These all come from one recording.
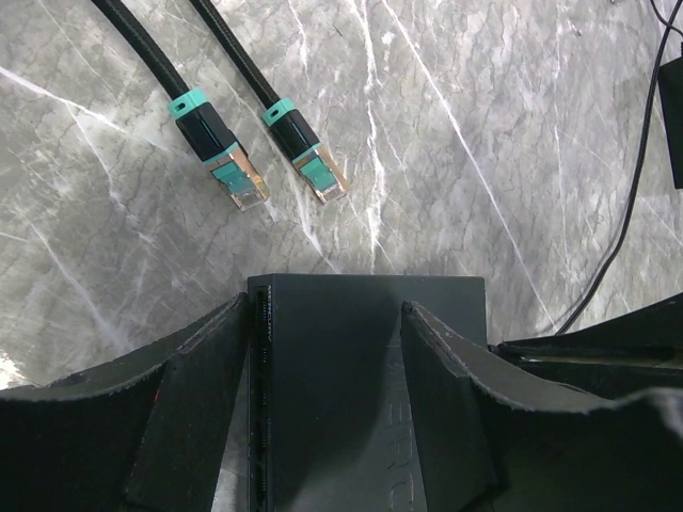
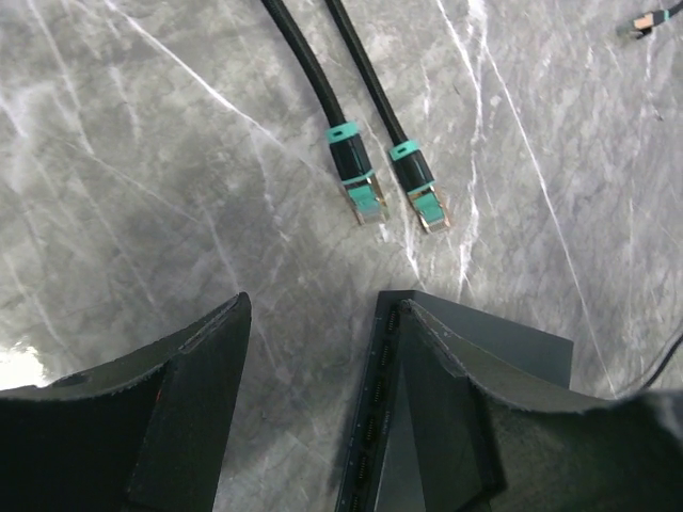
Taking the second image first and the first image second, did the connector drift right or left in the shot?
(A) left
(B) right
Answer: A
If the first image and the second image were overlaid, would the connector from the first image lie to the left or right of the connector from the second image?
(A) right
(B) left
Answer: B
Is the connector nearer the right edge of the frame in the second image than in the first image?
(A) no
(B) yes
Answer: B
